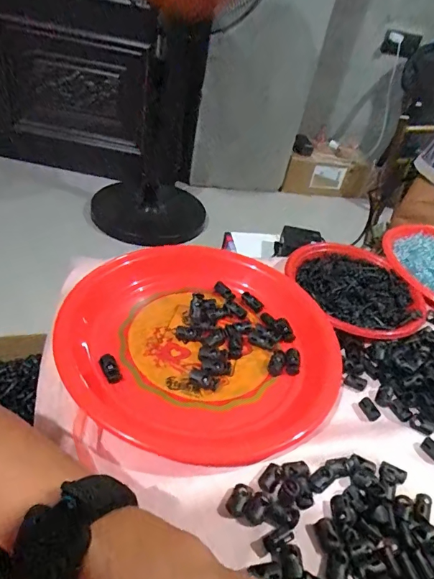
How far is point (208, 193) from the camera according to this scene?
158.7cm

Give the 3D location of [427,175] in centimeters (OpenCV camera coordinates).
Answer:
(39.1, -21.1, 78.6)

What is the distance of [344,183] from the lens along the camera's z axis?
172.9 cm

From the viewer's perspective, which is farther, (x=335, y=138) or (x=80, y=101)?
(x=335, y=138)

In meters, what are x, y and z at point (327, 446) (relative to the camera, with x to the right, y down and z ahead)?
(0.090, 0.128, 0.345)

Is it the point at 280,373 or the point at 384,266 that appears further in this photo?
the point at 384,266

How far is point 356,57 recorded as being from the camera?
1.611 m

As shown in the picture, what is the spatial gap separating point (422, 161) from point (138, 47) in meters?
0.881

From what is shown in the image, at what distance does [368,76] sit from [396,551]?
70.20 inches

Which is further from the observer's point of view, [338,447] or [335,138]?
[335,138]

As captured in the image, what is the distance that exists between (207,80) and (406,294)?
3.842ft

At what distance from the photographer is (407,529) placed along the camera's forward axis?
304 millimetres

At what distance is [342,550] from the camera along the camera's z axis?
0.287 meters

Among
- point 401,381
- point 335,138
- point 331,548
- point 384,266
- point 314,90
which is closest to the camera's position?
point 331,548

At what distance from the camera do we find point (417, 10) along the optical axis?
5.309 feet

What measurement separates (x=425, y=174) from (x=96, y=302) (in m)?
0.664

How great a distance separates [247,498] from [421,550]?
124 mm

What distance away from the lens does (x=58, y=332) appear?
0.386m

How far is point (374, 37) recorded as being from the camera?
5.231 feet

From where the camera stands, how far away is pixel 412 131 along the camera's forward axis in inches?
35.41

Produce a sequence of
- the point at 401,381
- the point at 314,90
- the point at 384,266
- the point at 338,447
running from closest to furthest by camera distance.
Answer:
the point at 338,447 < the point at 401,381 < the point at 384,266 < the point at 314,90

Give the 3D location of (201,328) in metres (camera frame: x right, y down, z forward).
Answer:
(-0.015, 0.039, 0.419)

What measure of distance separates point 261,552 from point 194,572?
0.098 meters
